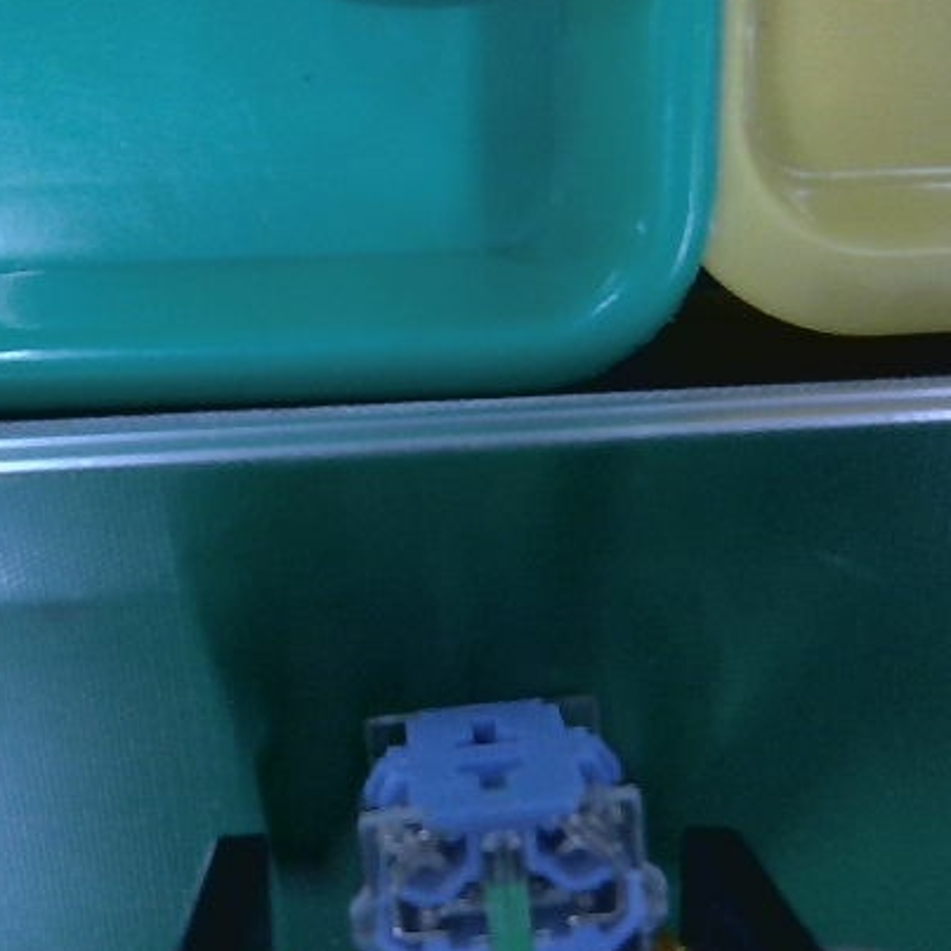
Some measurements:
**Question:** In the direction the fingers point, how far is the green tray near (20, 168) ahead of the jaws (centimetres)? Roughly is fine. Don't use digits.
**Answer:** Four centimetres

**Question:** Along the hand's own axes, what displacement gets it to the yellow tray near (933, 116) (centimetres)? Roughly is fine. Don't use digits.
**Answer:** Eight centimetres to the right, twelve centimetres up, four centimetres forward

**Question:** Say whether the green tray near (20, 168) is left of the gripper. Write 1 for yes and 0 for no.
**Answer:** 1

